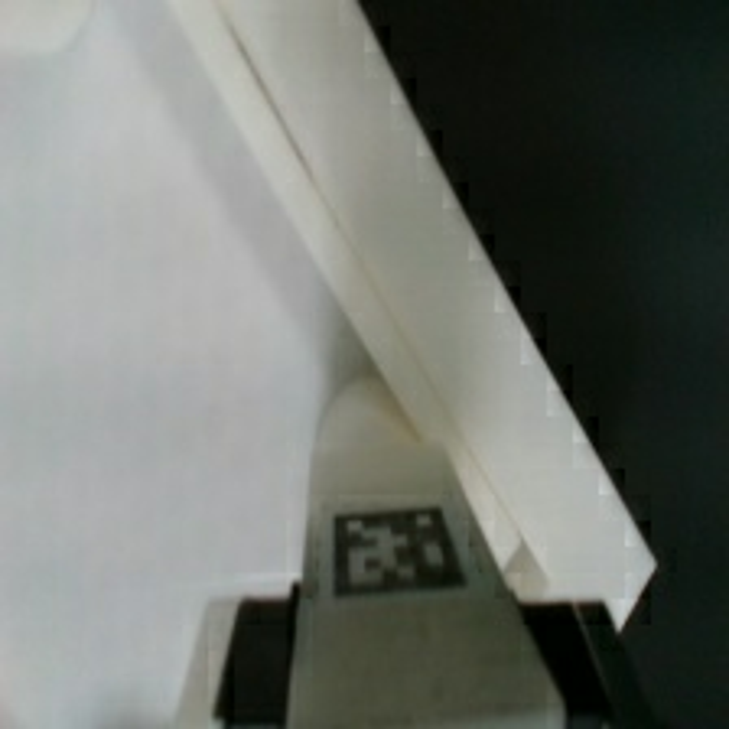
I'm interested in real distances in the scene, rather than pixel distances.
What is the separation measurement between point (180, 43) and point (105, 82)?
0.065 feet

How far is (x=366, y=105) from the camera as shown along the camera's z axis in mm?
108

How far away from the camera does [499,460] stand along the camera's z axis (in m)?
0.121

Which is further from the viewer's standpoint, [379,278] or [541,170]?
[541,170]

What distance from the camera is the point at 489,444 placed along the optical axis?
121mm

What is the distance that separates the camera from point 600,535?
125 millimetres

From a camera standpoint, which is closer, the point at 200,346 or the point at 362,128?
the point at 362,128

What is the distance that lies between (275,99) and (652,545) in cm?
13.4

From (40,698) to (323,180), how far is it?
12.5 cm

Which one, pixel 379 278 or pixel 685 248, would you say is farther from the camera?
pixel 685 248

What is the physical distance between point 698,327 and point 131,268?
0.159m

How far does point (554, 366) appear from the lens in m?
0.149

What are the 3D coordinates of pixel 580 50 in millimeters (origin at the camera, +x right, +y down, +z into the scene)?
(56, -46, 136)

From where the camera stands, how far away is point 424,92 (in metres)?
0.135

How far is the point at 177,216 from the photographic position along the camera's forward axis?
13.5cm

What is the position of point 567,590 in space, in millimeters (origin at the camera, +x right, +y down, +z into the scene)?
(48, 32, 125)

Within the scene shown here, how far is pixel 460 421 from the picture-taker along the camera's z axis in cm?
12.0

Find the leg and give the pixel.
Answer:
[398,554]
